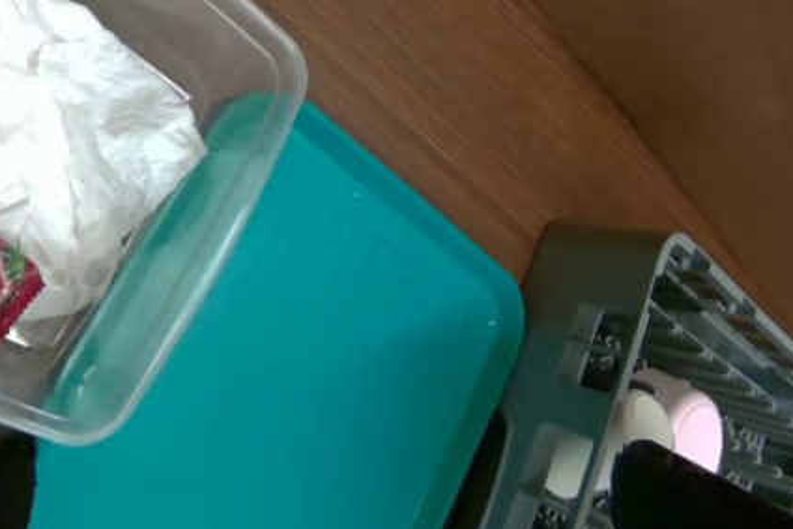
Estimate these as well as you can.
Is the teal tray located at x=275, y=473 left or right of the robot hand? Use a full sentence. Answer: To line up with the teal tray located at x=275, y=473, the gripper must shift left.
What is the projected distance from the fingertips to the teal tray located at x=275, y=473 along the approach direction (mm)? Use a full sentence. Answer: The teal tray located at x=275, y=473 lies ahead of the gripper tips, along the gripper axis, by 216 mm.
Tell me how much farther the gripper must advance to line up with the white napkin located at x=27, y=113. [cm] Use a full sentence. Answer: Ignoring sideways offset, the white napkin located at x=27, y=113 is ahead of the fingertips along the approach axis by 19.6 cm.
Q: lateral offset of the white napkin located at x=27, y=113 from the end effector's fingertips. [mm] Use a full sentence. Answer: I need to move sideways to line up with the white napkin located at x=27, y=113, and the move is 133 mm to the left.
